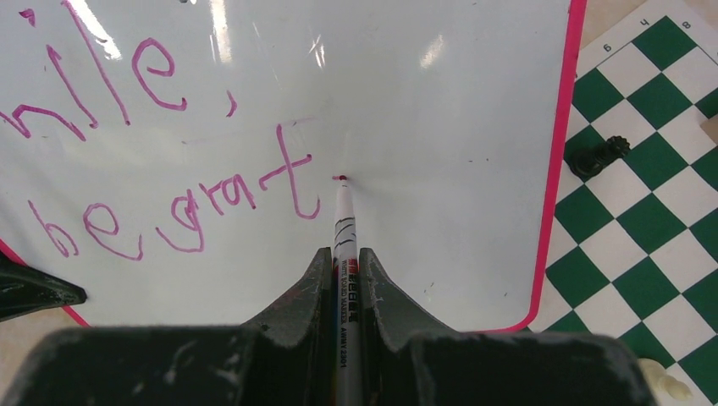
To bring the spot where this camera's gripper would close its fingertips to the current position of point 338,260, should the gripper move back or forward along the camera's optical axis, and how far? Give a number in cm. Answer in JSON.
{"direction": "back", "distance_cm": 2.5}

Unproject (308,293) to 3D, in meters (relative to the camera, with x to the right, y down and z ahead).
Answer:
(-0.013, 0.022, 0.093)

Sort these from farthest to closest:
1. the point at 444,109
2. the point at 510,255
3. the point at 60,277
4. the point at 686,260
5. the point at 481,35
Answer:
the point at 686,260 → the point at 60,277 → the point at 510,255 → the point at 444,109 → the point at 481,35

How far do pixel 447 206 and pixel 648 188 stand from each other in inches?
8.22

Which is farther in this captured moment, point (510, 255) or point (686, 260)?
point (686, 260)

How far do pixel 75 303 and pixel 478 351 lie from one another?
0.329 m

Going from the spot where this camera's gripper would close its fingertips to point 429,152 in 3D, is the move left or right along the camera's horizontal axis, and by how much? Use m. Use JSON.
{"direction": "right", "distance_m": 0.040}

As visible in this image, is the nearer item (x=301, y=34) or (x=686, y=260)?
(x=301, y=34)

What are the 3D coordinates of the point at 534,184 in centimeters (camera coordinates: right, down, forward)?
(9.6, -1.1, 20.0)

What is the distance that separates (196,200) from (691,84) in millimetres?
400

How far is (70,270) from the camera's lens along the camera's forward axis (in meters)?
0.254

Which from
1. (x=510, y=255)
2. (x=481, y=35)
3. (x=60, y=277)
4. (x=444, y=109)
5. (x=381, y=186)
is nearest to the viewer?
(x=481, y=35)

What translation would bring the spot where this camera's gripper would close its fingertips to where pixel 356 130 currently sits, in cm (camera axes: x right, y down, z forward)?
(0.3, -5.8, 3.6)

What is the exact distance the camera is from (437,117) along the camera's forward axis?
179mm

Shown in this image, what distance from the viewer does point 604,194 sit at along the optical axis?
0.304m

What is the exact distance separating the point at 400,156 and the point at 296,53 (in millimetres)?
72

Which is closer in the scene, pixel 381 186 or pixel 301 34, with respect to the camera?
pixel 301 34

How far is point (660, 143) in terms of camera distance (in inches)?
11.92

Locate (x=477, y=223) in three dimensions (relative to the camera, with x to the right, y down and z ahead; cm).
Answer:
(7.0, 1.1, 21.7)

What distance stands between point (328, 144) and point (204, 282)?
5.60 inches

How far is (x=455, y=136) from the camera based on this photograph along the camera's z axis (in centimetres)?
18.4

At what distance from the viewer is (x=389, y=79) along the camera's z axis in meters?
0.168

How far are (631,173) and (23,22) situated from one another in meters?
0.404

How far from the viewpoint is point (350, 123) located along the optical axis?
0.182 metres

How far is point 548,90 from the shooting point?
0.554 ft

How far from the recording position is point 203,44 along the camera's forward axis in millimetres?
162

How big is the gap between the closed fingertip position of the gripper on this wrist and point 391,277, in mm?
103
